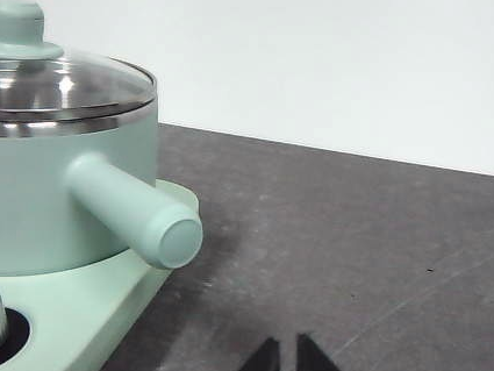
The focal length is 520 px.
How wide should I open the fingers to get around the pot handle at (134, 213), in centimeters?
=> Looks like 2.9 centimeters.
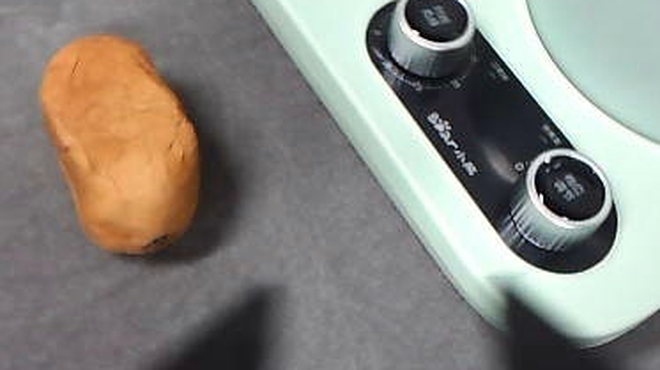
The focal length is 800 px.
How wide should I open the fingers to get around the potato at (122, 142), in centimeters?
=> Looks like 5.0 centimeters.
